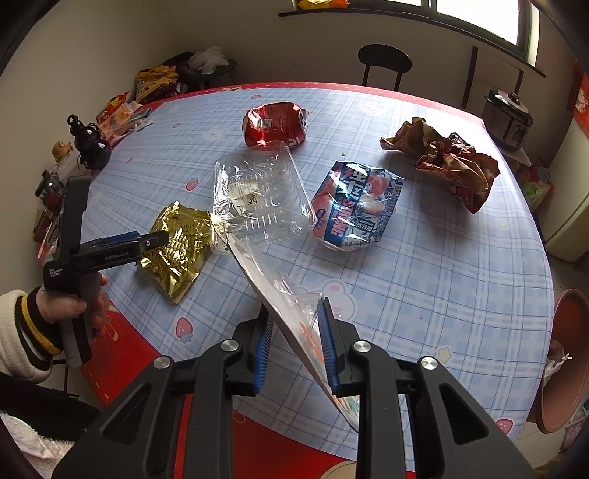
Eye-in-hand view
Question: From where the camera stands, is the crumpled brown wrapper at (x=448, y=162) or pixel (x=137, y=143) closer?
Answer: The crumpled brown wrapper at (x=448, y=162)

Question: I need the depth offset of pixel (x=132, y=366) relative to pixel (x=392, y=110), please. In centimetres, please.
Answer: -15.9 centimetres

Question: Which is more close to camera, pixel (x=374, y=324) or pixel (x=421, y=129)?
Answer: Pixel (x=374, y=324)

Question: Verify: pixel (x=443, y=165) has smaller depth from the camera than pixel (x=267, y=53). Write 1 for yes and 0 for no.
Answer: 1

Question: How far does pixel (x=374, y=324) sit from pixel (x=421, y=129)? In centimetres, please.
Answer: 25.0 centimetres

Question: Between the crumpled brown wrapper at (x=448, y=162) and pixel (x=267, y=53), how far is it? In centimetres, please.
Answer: 131.1 centimetres

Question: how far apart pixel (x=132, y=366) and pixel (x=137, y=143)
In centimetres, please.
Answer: 60.8 centimetres

